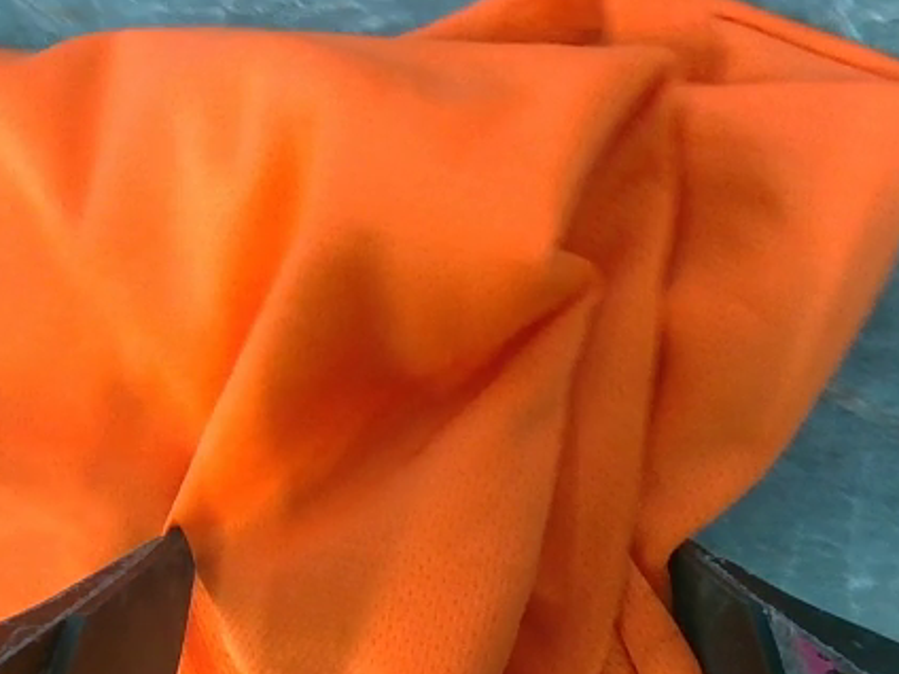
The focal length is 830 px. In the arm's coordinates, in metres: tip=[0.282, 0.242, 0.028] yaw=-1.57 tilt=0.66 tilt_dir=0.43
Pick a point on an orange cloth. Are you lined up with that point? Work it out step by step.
Orange cloth: at (442, 316)
Going straight down, the gripper lands at: (420, 556)
Error right in the image ≈ 0.009 m
Error up in the image ≈ 0.045 m
Image right, in the arm's axes = (cos(yaw), sin(yaw)) = (cos(-1.57), sin(-1.57)) = (0.001, -1.000)
Image up, in the arm's axes = (-sin(yaw), cos(yaw)) = (1.000, 0.001)
Move = error right × image right + error up × image up = 0.009 × (0.001, -1.000) + 0.045 × (1.000, 0.001) = (0.045, -0.009) m
New position = tip + move = (0.282, 0.242) + (0.045, -0.009) = (0.327, 0.233) m
Distance to move = √(0.045² + (-0.009)²) = 0.046 m
Lined up (within 0.02 m)? 0.046 ≥ 0.02, so no
